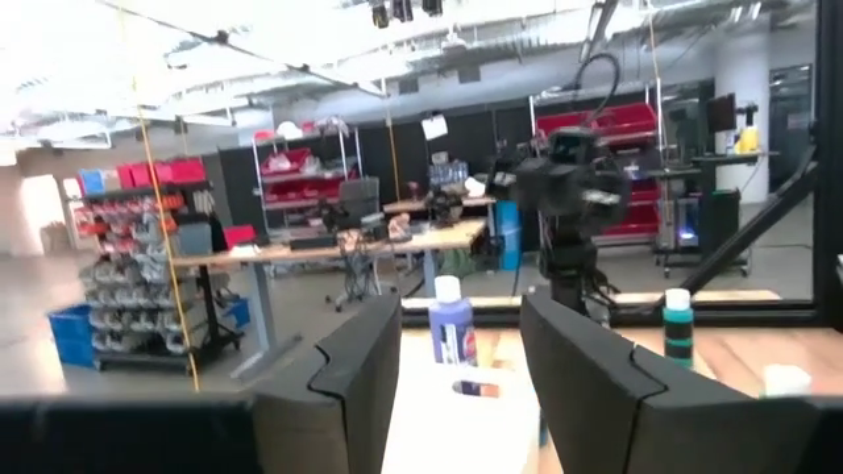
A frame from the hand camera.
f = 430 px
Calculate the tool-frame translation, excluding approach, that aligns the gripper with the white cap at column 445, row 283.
right 1.3cm / down 16.1cm
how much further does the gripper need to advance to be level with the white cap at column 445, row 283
35.4cm
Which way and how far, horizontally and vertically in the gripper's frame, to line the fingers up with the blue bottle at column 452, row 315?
right 1.9cm / down 18.7cm
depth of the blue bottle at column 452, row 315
48.0cm
